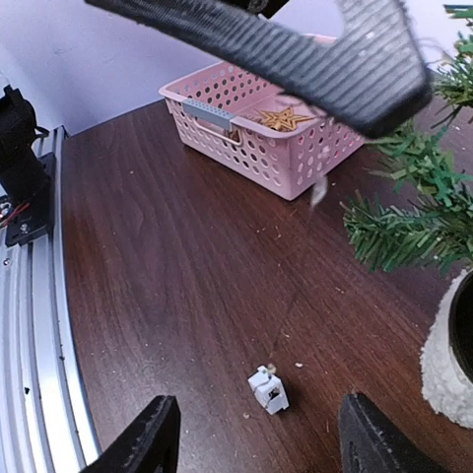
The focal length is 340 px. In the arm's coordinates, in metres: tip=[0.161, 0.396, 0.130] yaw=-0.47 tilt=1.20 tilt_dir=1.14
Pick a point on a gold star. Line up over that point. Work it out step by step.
Gold star: at (285, 120)
Going straight down, the gripper lands at: (281, 457)
Offset right in the image ≈ 0.029 m
Offset up in the image ≈ 0.387 m
Image right, in the arm's axes = (cos(yaw), sin(yaw)) = (cos(-0.47), sin(-0.47)) = (0.892, -0.453)
Image up, in the arm's axes = (-sin(yaw), cos(yaw)) = (0.453, 0.892)
Move = offset right * image right + offset up * image up = 0.029 * (0.892, -0.453) + 0.387 * (0.453, 0.892) = (0.201, 0.332) m
Target = tip + move = (0.161, 0.396) + (0.201, 0.332) = (0.362, 0.728) m
Length of the move = sqrt(0.201^2 + 0.332^2) = 0.388 m
Lined up before the move (within 0.02 m)? 0.388 >= 0.02, so no
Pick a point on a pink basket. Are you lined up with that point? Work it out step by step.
Pink basket: at (208, 107)
Going straight down, the gripper lands at: (281, 457)
Offset right in the image ≈ -0.049 m
Offset up in the image ≈ 0.281 m
Image right, in the arm's axes = (cos(yaw), sin(yaw)) = (cos(-0.47), sin(-0.47)) = (0.892, -0.453)
Image up, in the arm's axes = (-sin(yaw), cos(yaw)) = (0.453, 0.892)
Move = offset right * image right + offset up * image up = -0.049 * (0.892, -0.453) + 0.281 * (0.453, 0.892) = (0.084, 0.273) m
Target = tip + move = (0.161, 0.396) + (0.084, 0.273) = (0.245, 0.669) m
Length of the move = sqrt(0.084^2 + 0.273^2) = 0.286 m
Lined up (within 0.02 m)? 0.286 >= 0.02, so no
